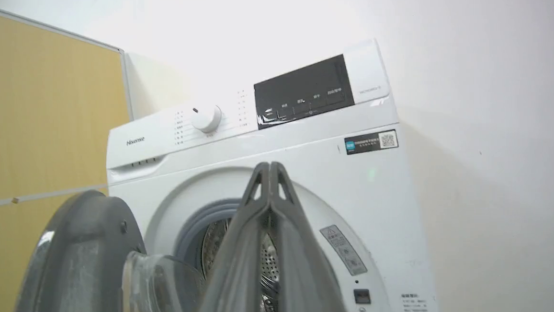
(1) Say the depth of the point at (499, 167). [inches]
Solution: 25.6 in
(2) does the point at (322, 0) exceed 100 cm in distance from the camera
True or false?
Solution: false
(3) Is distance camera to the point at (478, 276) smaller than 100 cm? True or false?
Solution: true
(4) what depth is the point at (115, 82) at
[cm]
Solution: 101.6 cm
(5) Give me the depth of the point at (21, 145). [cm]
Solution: 69.7 cm
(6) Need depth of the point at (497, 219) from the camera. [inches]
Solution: 26.1 in
